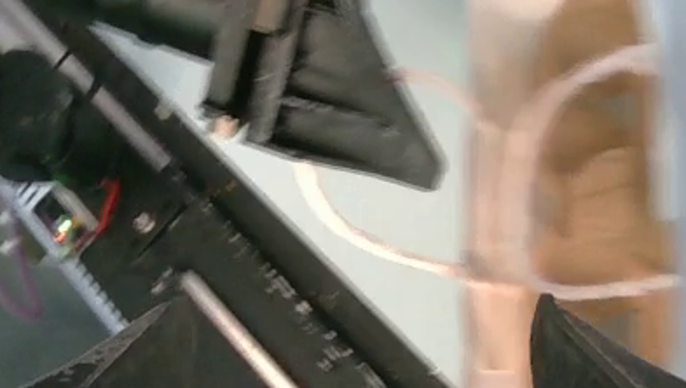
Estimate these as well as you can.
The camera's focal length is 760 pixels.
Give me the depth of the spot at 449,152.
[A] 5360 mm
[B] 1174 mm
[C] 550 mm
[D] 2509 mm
C

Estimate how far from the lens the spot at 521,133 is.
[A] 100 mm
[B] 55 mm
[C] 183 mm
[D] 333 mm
D

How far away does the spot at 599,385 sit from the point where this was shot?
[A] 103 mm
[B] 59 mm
A

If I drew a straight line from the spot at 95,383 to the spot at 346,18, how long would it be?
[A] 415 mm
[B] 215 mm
B

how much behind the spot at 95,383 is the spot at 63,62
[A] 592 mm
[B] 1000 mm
A

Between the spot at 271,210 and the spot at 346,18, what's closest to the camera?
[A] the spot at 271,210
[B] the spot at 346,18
B

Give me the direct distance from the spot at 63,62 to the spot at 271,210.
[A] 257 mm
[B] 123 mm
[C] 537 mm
A

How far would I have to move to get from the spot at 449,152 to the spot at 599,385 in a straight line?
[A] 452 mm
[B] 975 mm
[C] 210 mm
A

